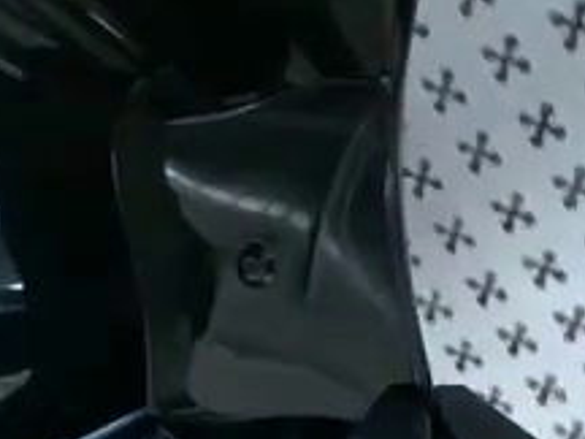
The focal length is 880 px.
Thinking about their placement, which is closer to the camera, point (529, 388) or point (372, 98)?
point (372, 98)

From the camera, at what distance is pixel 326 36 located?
0.414 ft

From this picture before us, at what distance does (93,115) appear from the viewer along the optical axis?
14.2cm

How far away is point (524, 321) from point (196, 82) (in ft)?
0.22

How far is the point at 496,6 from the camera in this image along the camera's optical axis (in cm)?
12.6

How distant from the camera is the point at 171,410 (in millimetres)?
143

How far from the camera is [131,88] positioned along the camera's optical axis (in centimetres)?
14.0

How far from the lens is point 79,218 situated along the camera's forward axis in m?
0.14

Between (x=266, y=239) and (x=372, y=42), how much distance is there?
0.03 m

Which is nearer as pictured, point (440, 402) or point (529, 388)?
point (440, 402)

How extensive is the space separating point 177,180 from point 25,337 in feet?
0.12

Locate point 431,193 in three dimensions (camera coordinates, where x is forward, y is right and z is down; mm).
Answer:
(146, 23, -4)

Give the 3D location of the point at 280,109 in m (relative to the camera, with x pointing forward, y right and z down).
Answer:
(0.133, -0.002, -0.016)

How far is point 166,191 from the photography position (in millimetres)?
141

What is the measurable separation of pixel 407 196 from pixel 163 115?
4.2 cm

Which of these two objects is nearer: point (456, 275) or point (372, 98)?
point (372, 98)

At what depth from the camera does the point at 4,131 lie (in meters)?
0.14

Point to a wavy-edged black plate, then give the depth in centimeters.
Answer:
(153,264), 14.3 centimeters
